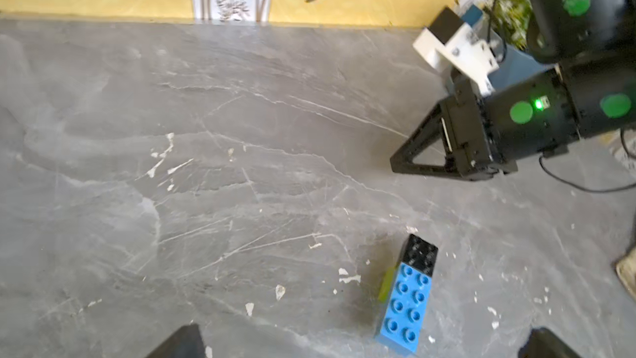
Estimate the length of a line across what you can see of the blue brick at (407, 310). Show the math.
Physical span ≈ 3.3 cm
Edge pixels: (386, 304), (424, 315)
Span in pixels = √((424 - 386)² + (315 - 304)²) = 40 px
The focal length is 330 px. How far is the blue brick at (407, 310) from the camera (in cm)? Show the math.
Depth = focal length · physical span / span in pixels = 330 · 3.3 / 40 = 27.2 cm
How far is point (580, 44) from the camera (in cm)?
17.6
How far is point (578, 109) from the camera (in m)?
0.19
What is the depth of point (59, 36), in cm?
42.9
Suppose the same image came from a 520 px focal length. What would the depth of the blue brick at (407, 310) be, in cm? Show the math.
Depth = focal length · physical span / span in pixels = 520 · 3.3 / 40 = 42.9 cm
